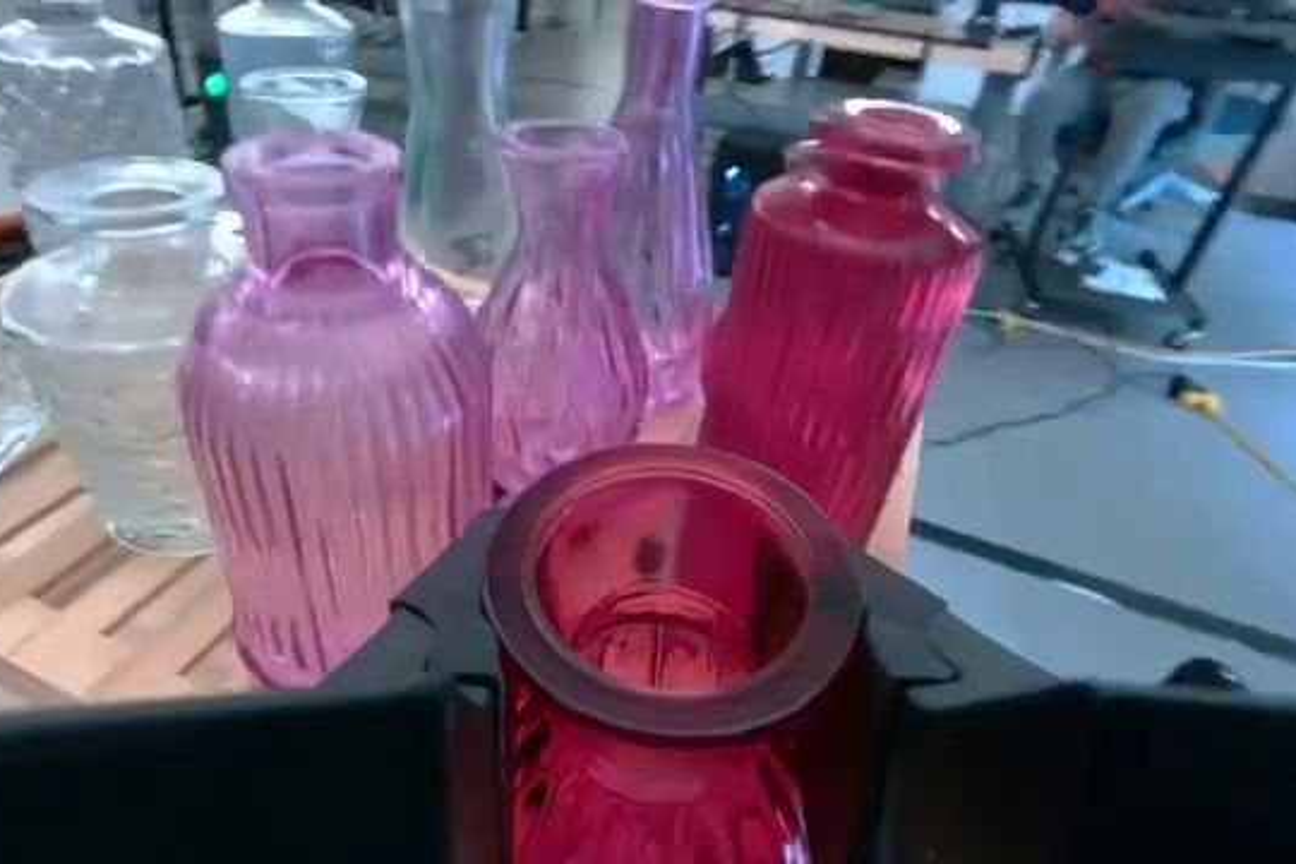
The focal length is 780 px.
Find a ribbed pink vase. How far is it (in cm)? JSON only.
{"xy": [334, 373], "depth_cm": 14.4}
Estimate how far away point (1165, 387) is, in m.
2.570
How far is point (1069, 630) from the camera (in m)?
1.695
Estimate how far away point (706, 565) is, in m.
0.093
